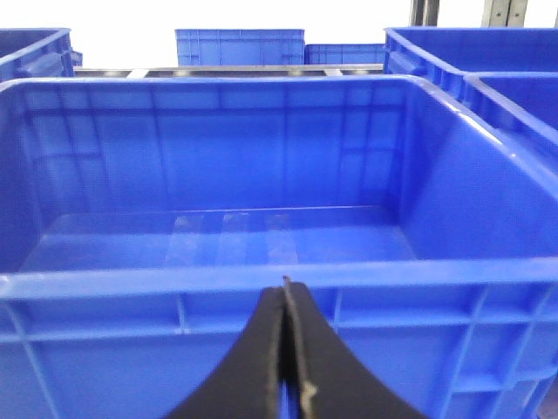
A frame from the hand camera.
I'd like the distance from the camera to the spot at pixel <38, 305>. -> ~18.1 centimeters
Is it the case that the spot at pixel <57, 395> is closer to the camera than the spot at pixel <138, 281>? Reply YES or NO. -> NO
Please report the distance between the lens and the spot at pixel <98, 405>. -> ~21.9 centimeters
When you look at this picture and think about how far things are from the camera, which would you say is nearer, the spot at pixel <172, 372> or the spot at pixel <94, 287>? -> the spot at pixel <94, 287>
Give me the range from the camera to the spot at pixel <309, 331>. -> ~8.8 centimeters
